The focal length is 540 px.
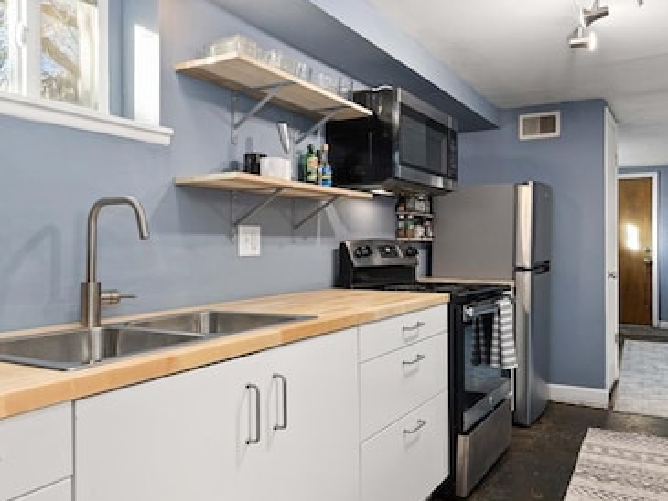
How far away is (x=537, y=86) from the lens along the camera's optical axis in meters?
3.57

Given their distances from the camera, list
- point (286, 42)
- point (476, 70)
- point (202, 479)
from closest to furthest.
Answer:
point (202, 479), point (286, 42), point (476, 70)

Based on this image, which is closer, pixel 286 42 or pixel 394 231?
pixel 286 42

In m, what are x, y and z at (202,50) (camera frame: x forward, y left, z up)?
(2.02, 0.47, 0.73)

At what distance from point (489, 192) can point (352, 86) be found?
1257mm

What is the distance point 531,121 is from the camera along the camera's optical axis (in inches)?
162

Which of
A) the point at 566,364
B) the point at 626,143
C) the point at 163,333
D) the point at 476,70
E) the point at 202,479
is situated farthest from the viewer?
the point at 626,143

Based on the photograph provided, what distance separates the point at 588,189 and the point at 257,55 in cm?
292

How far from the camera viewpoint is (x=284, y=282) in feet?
8.06

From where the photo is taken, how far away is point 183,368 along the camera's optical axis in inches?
47.1

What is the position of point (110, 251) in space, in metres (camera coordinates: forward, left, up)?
(1.75, 0.68, 0.00)

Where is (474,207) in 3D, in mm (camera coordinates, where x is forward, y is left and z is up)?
(3587, -957, 292)

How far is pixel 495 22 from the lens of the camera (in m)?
2.58

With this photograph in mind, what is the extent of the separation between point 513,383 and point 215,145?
237 cm

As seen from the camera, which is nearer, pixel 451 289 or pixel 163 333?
pixel 163 333

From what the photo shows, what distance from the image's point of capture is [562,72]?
10.7 ft

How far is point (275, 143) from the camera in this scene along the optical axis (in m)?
2.43

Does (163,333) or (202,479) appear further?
(163,333)

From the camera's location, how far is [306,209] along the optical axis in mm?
2570

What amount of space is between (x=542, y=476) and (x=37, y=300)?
2.37 meters

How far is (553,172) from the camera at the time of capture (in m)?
4.02

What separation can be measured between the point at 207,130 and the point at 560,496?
222 centimetres

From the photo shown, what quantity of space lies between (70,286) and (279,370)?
673mm
